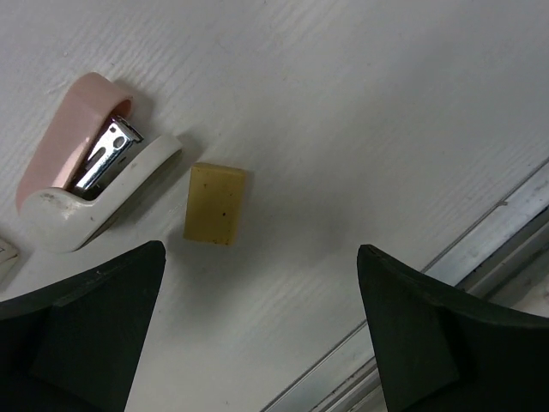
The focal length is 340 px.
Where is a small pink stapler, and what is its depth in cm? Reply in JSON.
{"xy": [82, 173], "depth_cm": 12.4}
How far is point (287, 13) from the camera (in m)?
0.130
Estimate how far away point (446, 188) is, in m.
0.154
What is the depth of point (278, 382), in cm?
18.1
